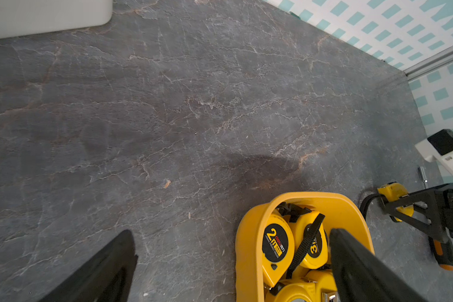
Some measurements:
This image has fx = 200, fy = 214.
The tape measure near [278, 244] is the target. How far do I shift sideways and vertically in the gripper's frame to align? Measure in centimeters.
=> right 5.2 centimeters; down 11.5 centimeters
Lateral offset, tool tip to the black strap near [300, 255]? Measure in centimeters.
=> right 7.8 centimeters
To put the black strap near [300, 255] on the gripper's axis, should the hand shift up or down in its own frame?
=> down
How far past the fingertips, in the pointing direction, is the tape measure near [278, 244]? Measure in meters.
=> 0.079 meters
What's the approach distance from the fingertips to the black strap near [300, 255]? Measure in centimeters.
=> 7.8 centimeters
